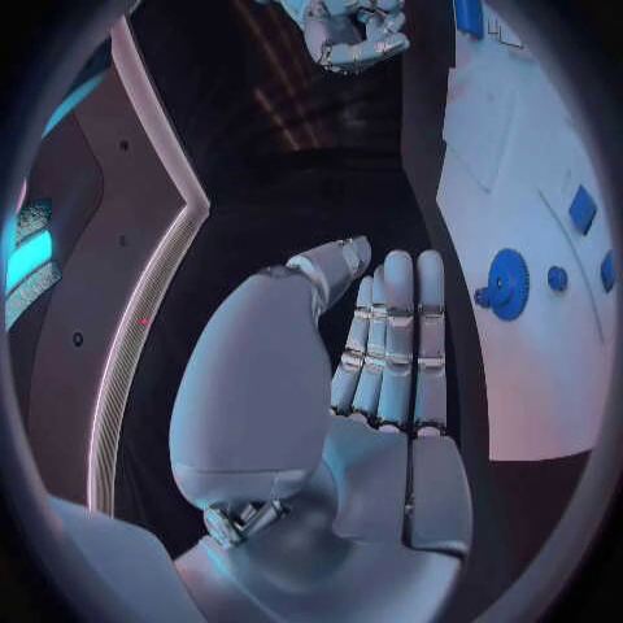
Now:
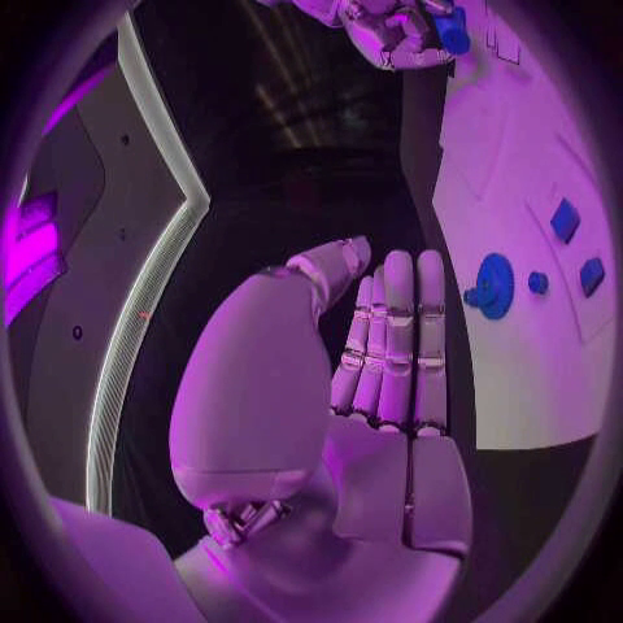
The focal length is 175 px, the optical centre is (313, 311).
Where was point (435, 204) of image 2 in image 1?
[439, 201]
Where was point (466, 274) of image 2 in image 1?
[476, 273]
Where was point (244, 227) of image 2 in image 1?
[244, 232]
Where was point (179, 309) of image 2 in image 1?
[180, 315]
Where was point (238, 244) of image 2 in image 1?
[238, 249]
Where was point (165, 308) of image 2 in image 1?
[166, 314]
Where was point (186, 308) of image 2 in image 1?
[186, 314]
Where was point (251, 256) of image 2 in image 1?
[251, 260]
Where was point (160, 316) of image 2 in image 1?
[160, 322]
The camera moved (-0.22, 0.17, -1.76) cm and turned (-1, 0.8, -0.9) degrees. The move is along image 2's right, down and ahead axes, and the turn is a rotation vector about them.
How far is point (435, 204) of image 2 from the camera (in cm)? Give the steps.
Same point in image 1: (439, 201)
Lens distortion: too large to triangulate
Depth ~ 30.1 cm
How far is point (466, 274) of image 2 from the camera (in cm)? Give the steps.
Same point in image 1: (476, 273)
Lens distortion: too large to triangulate
Depth ~ 20.6 cm
